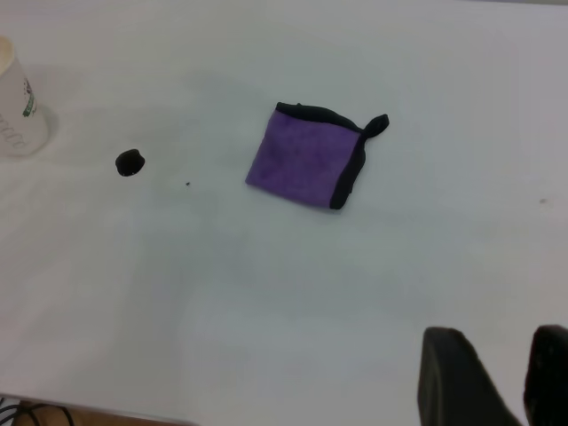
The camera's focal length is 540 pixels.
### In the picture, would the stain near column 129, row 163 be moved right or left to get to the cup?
Left

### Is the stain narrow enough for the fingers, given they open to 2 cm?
No

